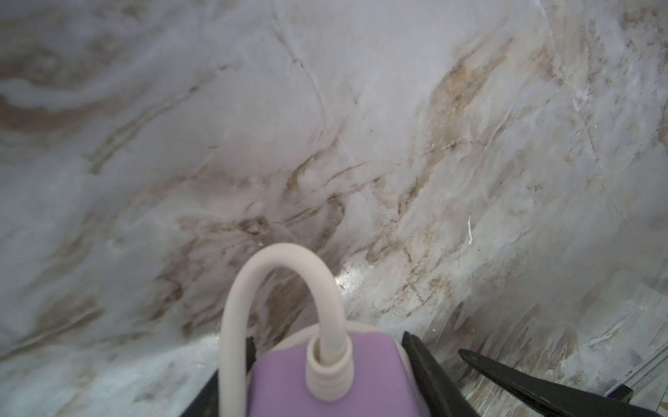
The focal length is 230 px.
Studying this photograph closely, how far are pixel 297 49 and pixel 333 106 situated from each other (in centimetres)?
2.3

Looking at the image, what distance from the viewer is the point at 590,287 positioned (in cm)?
21.9

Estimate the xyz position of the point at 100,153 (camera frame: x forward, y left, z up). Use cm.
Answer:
(7.3, 7.2, 1.9)

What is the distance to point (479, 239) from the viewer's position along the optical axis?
0.147 m

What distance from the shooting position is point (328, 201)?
0.343ft

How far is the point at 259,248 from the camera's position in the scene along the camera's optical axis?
99 millimetres

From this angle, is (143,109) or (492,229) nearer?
(143,109)

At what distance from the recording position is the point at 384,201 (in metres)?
0.115

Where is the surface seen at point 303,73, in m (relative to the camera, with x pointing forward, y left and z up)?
(0.088, 0.010, 0.051)

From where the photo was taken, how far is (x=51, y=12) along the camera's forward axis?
6.3 centimetres

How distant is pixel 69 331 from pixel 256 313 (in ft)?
0.209

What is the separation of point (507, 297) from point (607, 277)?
0.481 ft

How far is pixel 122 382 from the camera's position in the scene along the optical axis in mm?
93

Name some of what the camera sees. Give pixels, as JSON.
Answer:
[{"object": "cord", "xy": [285, 254]}]

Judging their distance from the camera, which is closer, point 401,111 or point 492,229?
point 401,111

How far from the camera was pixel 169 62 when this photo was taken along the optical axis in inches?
2.91

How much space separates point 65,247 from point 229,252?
5.0 centimetres

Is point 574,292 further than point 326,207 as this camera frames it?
Yes
